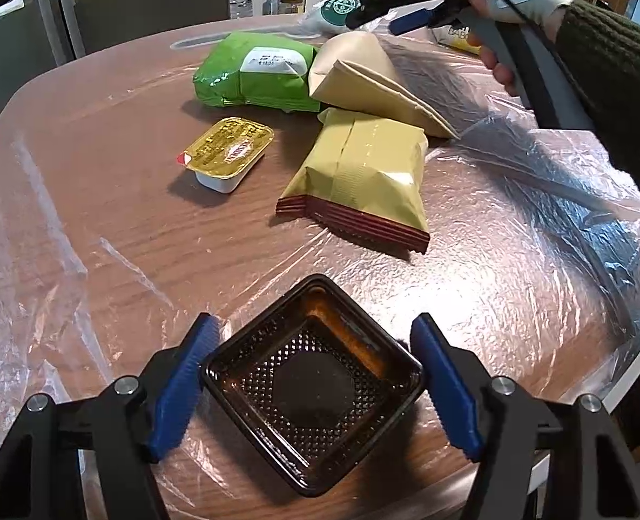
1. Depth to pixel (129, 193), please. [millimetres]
155 mm
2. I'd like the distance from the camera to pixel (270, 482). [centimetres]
9.5 cm
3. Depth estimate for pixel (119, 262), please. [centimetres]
13.3 cm
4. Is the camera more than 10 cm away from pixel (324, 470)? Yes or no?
no
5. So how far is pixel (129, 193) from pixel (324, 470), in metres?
0.159 m
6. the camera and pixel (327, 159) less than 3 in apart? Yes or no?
no
